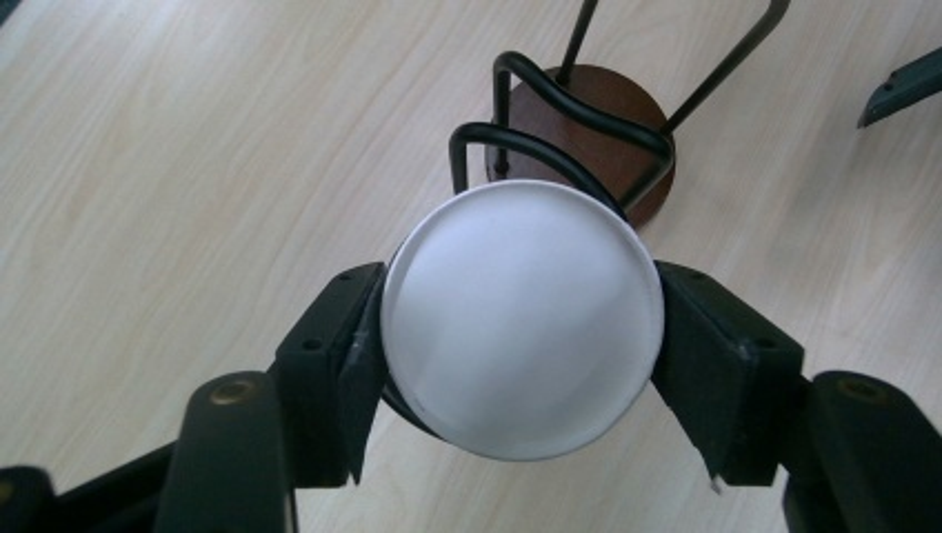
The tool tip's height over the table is 6.1 inches.
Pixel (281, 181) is 0.0 inches above the table.
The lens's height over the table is 10.5 inches.
